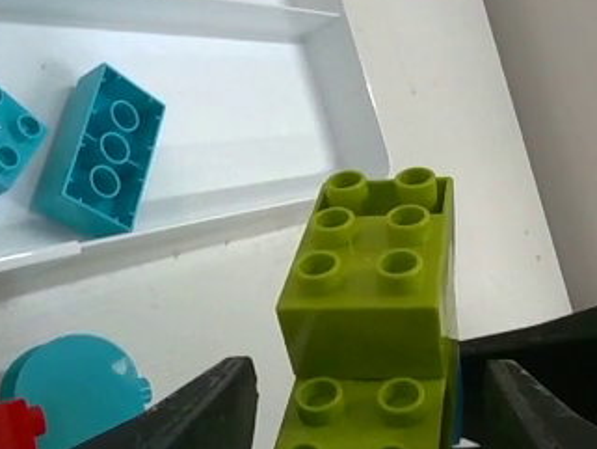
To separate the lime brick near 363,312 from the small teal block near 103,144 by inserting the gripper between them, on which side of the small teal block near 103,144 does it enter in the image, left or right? right
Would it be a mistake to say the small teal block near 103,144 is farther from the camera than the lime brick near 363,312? no
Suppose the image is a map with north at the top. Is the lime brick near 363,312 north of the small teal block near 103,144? no
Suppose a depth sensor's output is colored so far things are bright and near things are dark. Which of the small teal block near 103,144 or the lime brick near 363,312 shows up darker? the lime brick
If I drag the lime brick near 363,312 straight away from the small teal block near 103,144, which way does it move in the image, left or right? right
